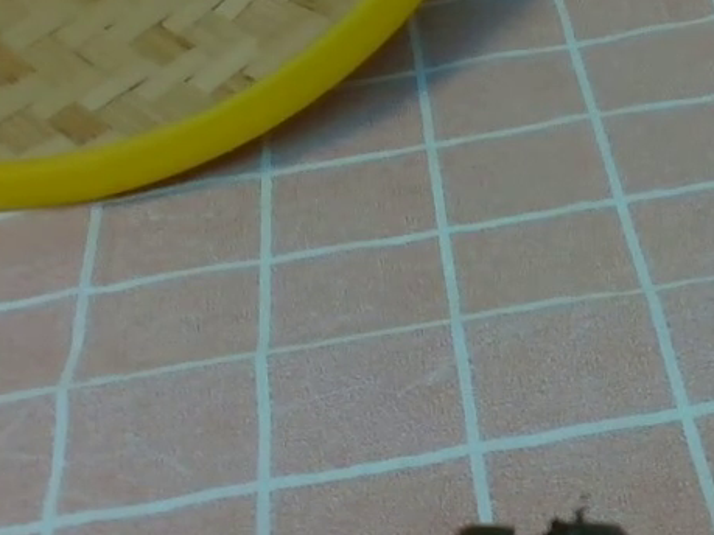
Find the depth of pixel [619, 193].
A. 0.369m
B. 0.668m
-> A
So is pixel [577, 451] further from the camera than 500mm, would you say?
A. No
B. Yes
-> A
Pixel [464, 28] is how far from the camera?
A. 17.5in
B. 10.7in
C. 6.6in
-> A
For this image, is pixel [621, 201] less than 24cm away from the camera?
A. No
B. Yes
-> A
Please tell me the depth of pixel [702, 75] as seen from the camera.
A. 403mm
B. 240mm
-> A
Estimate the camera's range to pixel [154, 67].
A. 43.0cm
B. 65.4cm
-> A
